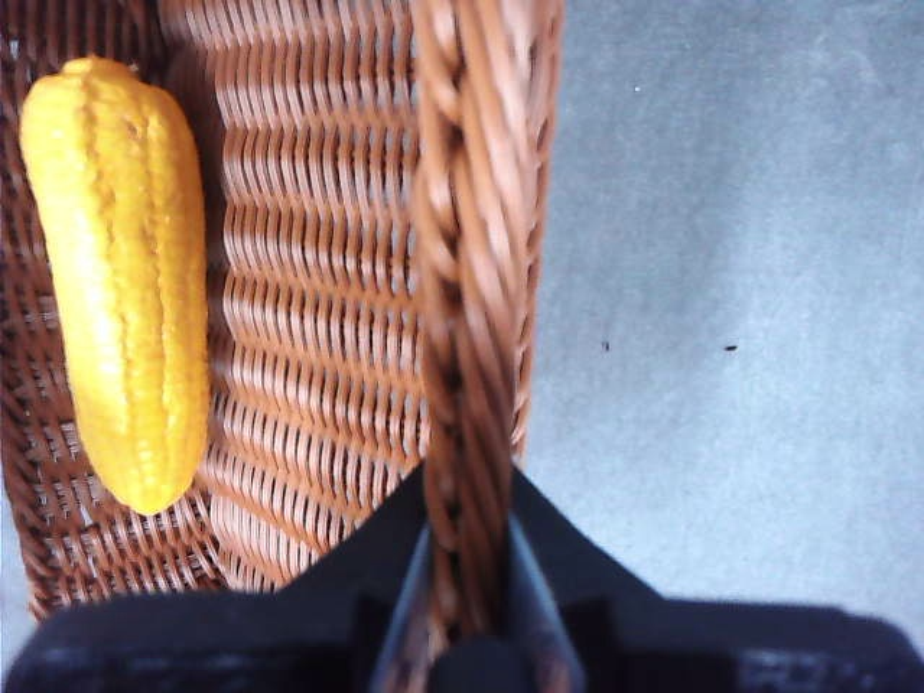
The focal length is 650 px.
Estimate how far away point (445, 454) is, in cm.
9.9
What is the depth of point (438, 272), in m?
0.095
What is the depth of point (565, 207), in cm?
29.3
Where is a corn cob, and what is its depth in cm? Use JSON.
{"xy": [124, 282], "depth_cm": 19.1}
